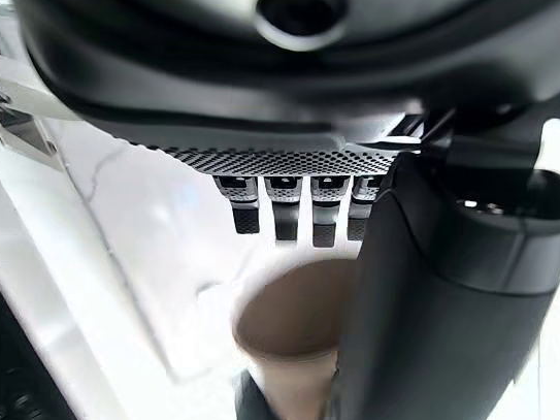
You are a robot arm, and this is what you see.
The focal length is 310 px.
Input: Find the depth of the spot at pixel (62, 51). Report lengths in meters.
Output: About 0.052m.
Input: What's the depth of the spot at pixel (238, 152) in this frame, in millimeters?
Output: It's 81mm away.
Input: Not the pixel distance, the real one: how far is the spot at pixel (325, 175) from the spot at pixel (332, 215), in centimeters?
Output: My estimate is 5.4cm.
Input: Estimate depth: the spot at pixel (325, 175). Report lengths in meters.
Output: 0.123m from the camera.
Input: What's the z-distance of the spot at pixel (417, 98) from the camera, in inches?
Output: Depth: 2.0in.
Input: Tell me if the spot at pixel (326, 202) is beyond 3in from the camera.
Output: Yes
